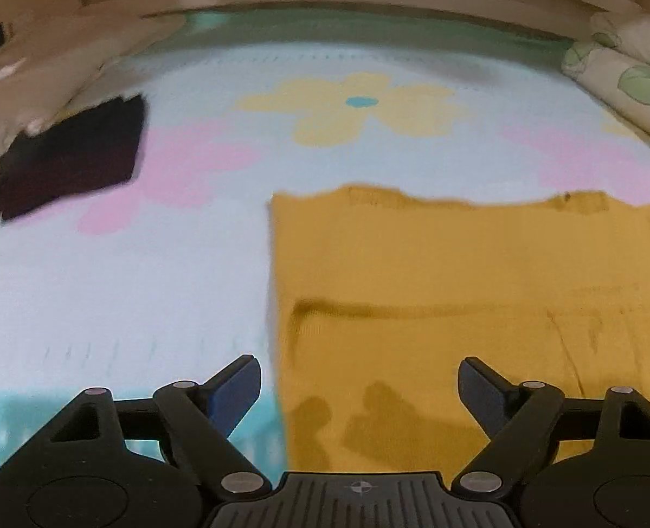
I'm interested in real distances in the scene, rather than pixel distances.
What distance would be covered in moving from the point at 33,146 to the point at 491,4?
1.081 m

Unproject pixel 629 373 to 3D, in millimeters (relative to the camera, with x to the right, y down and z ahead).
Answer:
(209, 76, 216)

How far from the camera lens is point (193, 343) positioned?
0.250m

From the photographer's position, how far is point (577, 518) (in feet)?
0.144

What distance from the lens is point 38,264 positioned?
0.302 metres

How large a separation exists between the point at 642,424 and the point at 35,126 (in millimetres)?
699

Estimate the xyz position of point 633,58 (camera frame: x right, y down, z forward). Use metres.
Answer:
(0.587, -0.412, 0.544)

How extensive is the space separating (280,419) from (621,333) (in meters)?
0.249

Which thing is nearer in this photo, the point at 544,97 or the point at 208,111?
the point at 208,111

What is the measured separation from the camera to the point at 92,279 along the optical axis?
290mm

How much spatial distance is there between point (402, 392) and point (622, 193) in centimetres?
39.9

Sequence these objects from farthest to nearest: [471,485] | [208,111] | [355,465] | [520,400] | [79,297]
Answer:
[208,111]
[79,297]
[355,465]
[520,400]
[471,485]

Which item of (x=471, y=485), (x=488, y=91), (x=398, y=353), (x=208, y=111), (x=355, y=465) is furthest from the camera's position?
(x=488, y=91)

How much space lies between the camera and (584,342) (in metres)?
0.238

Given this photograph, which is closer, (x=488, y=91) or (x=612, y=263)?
(x=612, y=263)

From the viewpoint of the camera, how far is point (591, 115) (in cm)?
57.0

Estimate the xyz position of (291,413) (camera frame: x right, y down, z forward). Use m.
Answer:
(-0.019, 0.081, 0.211)

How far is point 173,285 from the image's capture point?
0.288 metres

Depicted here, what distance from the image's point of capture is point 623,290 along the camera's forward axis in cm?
26.9

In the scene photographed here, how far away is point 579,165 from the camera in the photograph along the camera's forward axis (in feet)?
1.425

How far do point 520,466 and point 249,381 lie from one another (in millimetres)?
91

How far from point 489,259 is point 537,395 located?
225 millimetres

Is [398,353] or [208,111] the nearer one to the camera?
[398,353]
